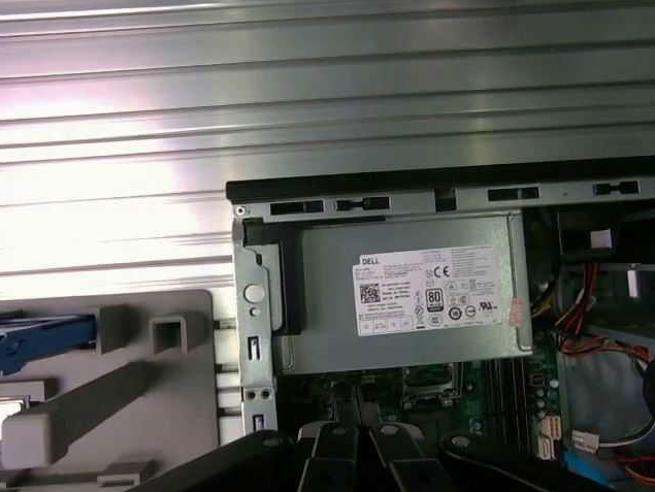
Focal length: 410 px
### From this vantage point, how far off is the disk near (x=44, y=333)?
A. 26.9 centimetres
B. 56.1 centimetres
A

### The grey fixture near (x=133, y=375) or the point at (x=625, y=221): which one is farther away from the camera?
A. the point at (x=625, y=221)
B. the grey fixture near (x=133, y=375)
B

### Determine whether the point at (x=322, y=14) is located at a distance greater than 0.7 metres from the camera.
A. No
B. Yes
A

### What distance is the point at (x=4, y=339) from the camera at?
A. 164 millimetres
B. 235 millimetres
B

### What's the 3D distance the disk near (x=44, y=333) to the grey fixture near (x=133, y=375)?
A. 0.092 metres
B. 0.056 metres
A

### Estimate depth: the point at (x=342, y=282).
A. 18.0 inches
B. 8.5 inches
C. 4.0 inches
B

